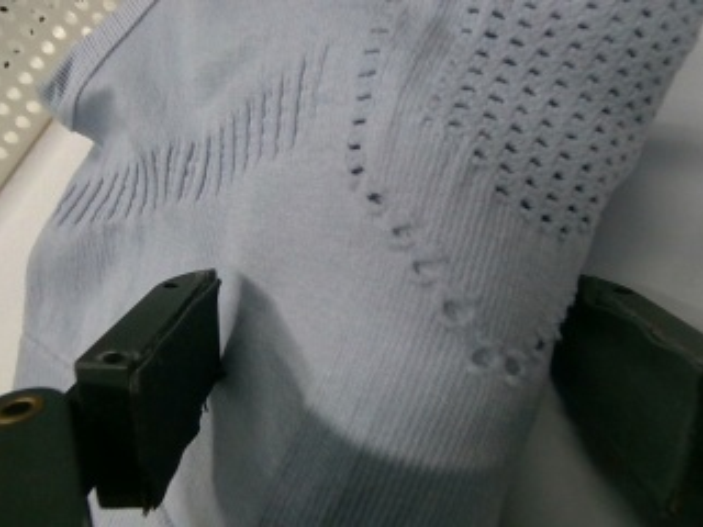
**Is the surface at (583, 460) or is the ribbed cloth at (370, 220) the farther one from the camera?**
surface at (583, 460)

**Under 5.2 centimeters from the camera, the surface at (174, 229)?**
nope

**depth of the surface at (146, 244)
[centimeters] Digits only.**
11.4

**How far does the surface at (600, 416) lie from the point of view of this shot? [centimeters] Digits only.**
7.5

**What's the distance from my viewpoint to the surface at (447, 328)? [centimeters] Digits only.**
5.5

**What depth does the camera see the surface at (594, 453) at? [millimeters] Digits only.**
93

